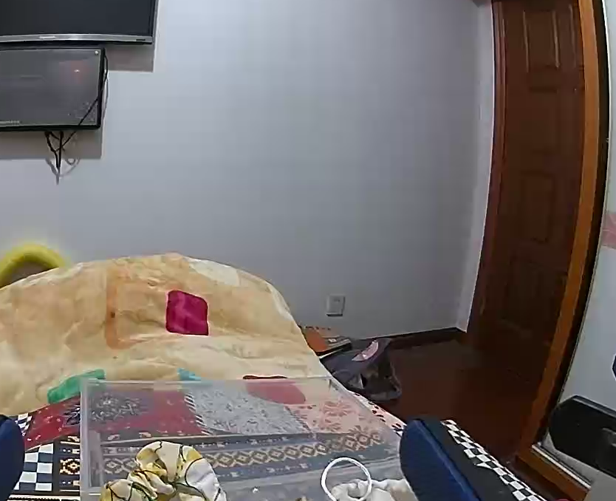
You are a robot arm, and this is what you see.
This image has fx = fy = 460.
So how far away from us is the spot at pixel (331, 411) in this picture? -> 0.65 metres.
Estimate how far from the lens the spot at pixel (33, 75) is. -> 1.22 metres.
Estimate the true distance between the spot at pixel (114, 473) and the spot at pixel (408, 278). -> 2.04 metres.
farther from camera: the spot at pixel (14, 145) or the spot at pixel (441, 347)? -> The spot at pixel (441, 347).
Is the spot at pixel (408, 278) nearer the camera than the spot at pixel (114, 473), or is it the reverse? -> The spot at pixel (114, 473).
How far is the spot at pixel (441, 347) from the spot at pixel (14, 145)? -> 2.26 metres.
